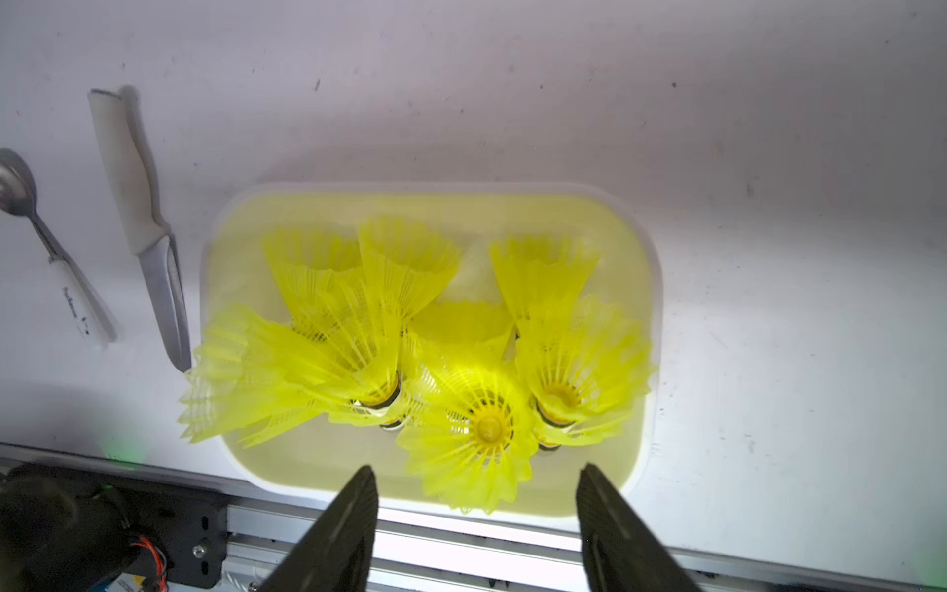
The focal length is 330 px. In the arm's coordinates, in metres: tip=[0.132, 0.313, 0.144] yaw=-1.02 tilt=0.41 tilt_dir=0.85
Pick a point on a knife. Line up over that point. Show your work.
Knife: pixel (138, 205)
Going straight down, the gripper lands at: (491, 394)
Offset right in the image ≈ -0.268 m
Offset up in the image ≈ 0.099 m
Image right, in the arm's axes = (cos(yaw), sin(yaw)) = (cos(-1.02), sin(-1.02)) = (0.523, -0.852)
Image up, in the arm's axes = (-sin(yaw), cos(yaw)) = (0.852, 0.523)
Move = offset right · image right + offset up · image up = -0.268 · (0.523, -0.852) + 0.099 · (0.852, 0.523) = (-0.056, 0.280) m
New position = tip + move = (0.132, 0.313) + (-0.056, 0.280) = (0.076, 0.593) m
Length of the move = √((-0.056)² + 0.280²) = 0.286 m
Lined up before moving (within 0.02 m)? 0.286 ≥ 0.02, so no
